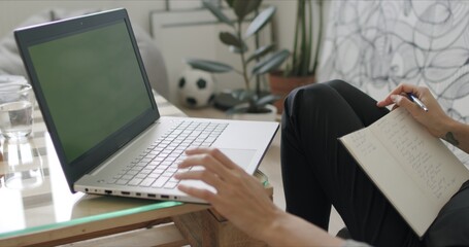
Let me know the length of the notebook at column 120, row 112.

My estimate is 0.49 m.

Could you estimate how far the green laptop screen at column 90, row 85 is from the camera?

Estimated at 1.47 m.

